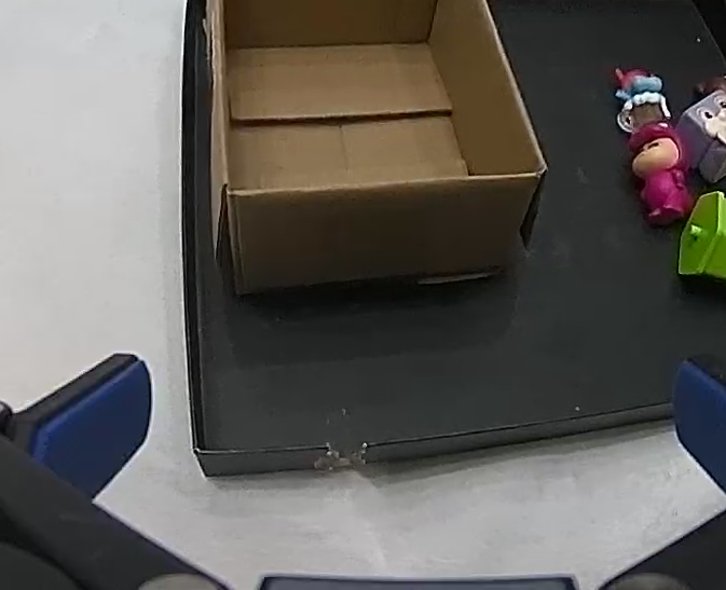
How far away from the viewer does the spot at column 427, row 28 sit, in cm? 51.3 centimetres
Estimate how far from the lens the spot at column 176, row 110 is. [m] 0.498 metres
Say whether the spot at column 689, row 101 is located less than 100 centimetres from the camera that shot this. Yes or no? Yes
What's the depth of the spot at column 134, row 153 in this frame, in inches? 18.8 inches
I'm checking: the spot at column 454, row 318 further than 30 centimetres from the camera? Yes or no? Yes
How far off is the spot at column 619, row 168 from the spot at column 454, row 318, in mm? 163 millimetres
